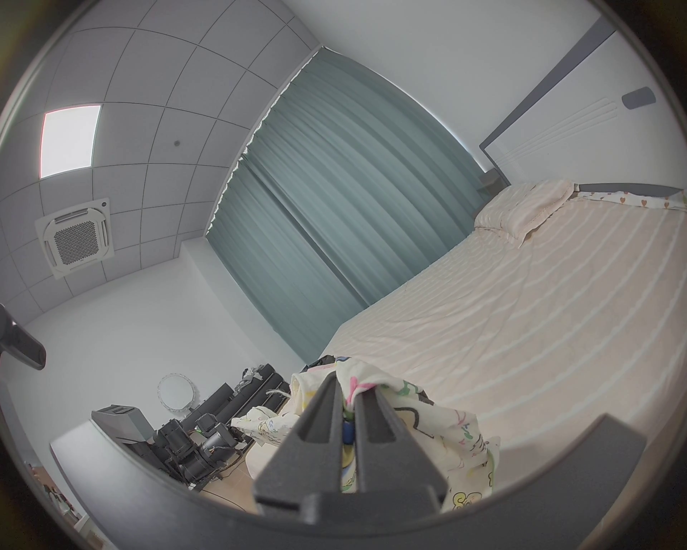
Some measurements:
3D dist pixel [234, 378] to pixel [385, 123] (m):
3.598
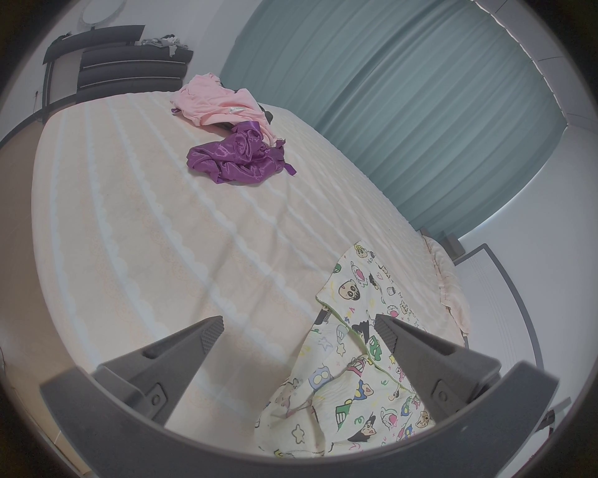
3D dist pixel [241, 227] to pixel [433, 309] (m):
0.757
